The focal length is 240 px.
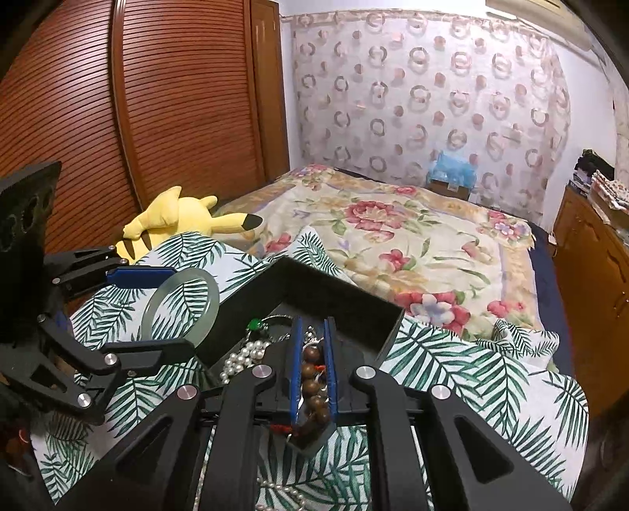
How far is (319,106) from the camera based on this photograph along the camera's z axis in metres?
1.788

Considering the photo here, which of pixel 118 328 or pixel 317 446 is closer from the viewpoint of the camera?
pixel 317 446

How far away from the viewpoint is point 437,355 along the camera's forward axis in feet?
0.641

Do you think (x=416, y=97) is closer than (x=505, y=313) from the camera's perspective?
No

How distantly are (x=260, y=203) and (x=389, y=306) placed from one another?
0.942 metres

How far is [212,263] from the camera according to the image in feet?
1.081

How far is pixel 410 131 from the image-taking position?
5.109 ft

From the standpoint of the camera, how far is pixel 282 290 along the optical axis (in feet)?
0.806

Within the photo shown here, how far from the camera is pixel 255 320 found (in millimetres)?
223

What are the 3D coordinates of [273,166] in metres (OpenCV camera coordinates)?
(-0.252, -0.628, 1.444)

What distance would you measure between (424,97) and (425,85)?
0.103m

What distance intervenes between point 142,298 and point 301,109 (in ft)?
7.170

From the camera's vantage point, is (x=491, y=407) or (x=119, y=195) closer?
(x=491, y=407)

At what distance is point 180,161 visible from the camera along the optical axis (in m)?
0.852

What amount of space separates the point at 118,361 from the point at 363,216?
99.0cm

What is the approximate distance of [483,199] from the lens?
1.490m

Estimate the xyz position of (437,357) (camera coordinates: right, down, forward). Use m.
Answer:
(0.117, 0.086, 0.194)

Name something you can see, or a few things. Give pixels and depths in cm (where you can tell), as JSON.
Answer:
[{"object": "bangle", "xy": [212, 298]}, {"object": "box", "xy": [314, 283], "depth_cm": 22.0}, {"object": "pearl string", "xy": [289, 492]}]
